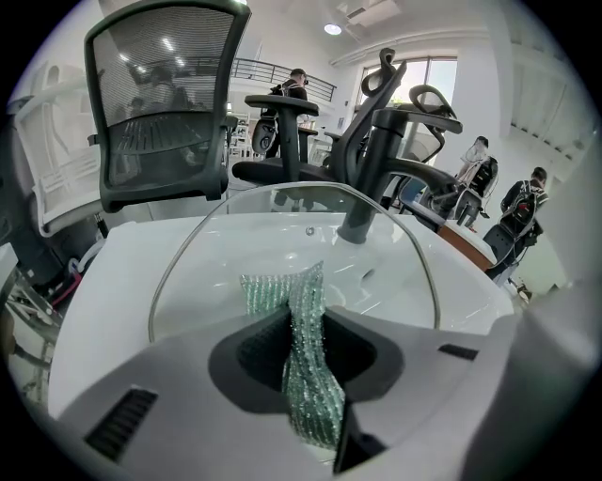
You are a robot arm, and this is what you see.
Work out how far the cloth at (302,319) is from the camera's viewpoint. Reply in plain English.
Answer:
Looks like 93 mm.
The spot at pixel (264,249) is how far from the camera? Reply in plain English.
Answer:
Depth: 153 mm.
How far is the spot at pixel (253,298) from where the picture was taken? Reply in plain English.
Answer:
Somewhere near 109 mm.
Estimate the camera's range to the spot at pixel (292,266). Reply in plain English.
Answer:
Maybe 148 mm.
The spot at pixel (243,132) and the cloth at (302,319): distance? Reply in plain English.
Answer:
Around 5359 mm.
Order the spot at pixel (337,324) and the spot at pixel (243,132) by distance to the camera: which is closest? Reply in plain English.
Answer:
The nearer one is the spot at pixel (337,324).
What is the distance between the camera and the spot at pixel (173,244)? Reply in plain English.
Answer:
Around 120 mm.
